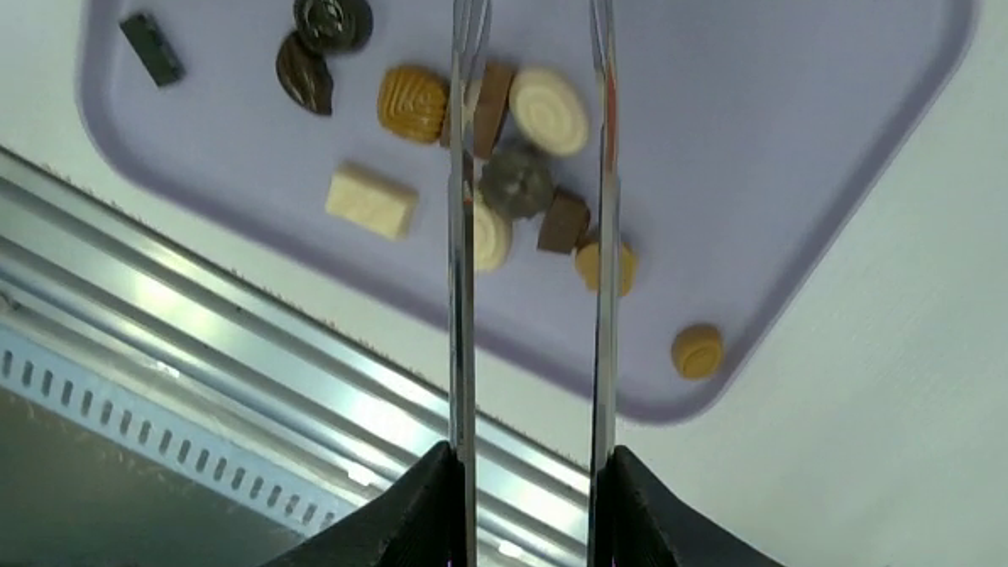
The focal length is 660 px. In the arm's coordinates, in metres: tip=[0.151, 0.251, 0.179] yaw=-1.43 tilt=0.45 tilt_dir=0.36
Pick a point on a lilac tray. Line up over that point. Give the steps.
Lilac tray: at (775, 88)
Going straight down, the gripper lands at: (573, 273)
Gap right in the picture ≈ 0.076 m
Gap up in the picture ≈ 0.074 m
Picture right, in the arm's axes = (cos(yaw), sin(yaw)) = (cos(-1.43), sin(-1.43)) = (0.140, -0.990)
Picture up, in the arm's axes = (-sin(yaw), cos(yaw)) = (0.990, 0.140)
Move = gap right * picture right + gap up * picture up = 0.076 * (0.140, -0.990) + 0.074 * (0.990, 0.140) = (0.084, -0.065) m
Goal = tip + move = (0.151, 0.251) + (0.084, -0.065) = (0.235, 0.186) m
Length of the move = sqrt(0.084^2 + (-0.065)^2) = 0.106 m
Lined up to begin with (within 0.02 m)? 0.106 >= 0.02, so no
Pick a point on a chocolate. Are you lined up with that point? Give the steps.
Chocolate: at (306, 80)
Going straight down, the gripper lands at: (573, 273)
Gap right in the picture ≈ -0.109 m
Gap up in the picture ≈ 0.075 m
Picture right, in the arm's axes = (cos(yaw), sin(yaw)) = (cos(-1.43), sin(-1.43)) = (0.140, -0.990)
Picture up, in the arm's axes = (-sin(yaw), cos(yaw)) = (0.990, 0.140)
Move = gap right * picture right + gap up * picture up = -0.109 * (0.140, -0.990) + 0.075 * (0.990, 0.140) = (0.059, 0.118) m
Goal = tip + move = (0.151, 0.251) + (0.059, 0.118) = (0.210, 0.369) m
Length of the move = sqrt(0.059^2 + 0.118^2) = 0.132 m
Lined up (within 0.02 m)? 0.132 >= 0.02, so no
